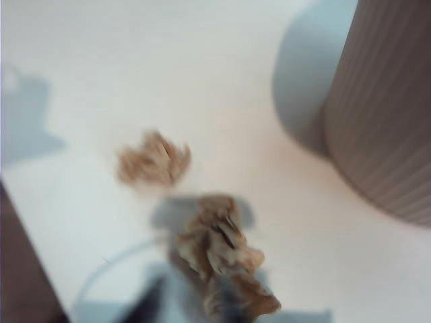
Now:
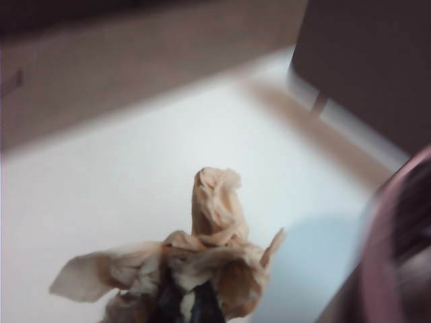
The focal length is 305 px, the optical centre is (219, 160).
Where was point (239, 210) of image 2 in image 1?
moved
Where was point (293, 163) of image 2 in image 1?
out of view
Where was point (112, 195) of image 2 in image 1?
out of view
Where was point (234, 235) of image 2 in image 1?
moved
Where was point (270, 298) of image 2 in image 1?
[297, 61]
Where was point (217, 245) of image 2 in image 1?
moved
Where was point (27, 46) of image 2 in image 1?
out of view
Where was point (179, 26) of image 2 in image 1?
out of view
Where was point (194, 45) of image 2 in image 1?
out of view
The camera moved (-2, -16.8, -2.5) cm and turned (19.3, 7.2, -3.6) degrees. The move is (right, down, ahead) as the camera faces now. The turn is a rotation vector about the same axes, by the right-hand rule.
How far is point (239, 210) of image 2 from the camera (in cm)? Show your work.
Match in image 1: it moved, so can't triangulate
Depth: about 12.7 cm
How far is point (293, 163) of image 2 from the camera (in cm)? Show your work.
Match in image 1: out of view, so can't triangulate
Depth: about 58.1 cm
